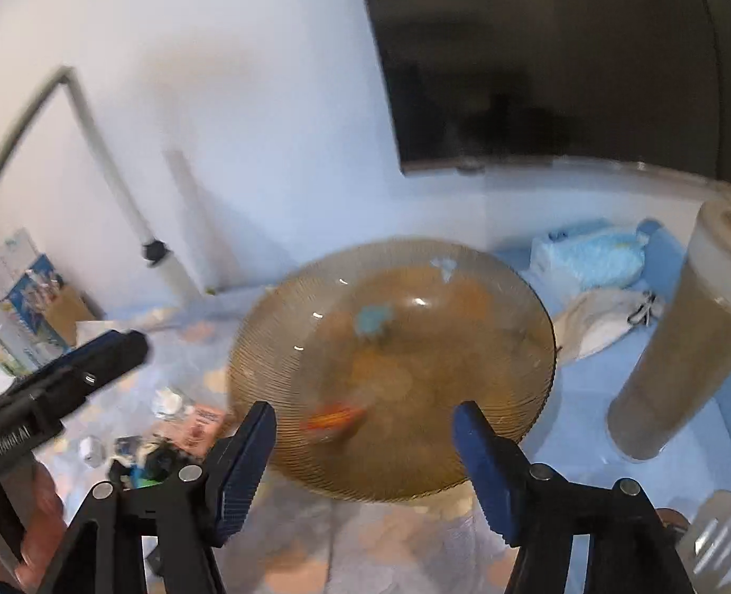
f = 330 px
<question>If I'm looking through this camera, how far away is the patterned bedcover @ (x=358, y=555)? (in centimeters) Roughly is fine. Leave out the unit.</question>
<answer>19</answer>
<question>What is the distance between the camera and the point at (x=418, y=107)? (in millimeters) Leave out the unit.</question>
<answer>237</answer>
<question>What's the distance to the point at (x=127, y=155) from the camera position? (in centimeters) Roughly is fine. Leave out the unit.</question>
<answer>36</answer>
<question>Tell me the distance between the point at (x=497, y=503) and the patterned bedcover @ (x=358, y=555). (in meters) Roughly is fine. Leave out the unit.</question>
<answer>0.19</answer>
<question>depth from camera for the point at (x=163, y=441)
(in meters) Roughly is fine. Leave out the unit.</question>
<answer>0.26</answer>
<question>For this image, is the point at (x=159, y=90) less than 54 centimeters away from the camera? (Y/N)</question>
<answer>Y</answer>
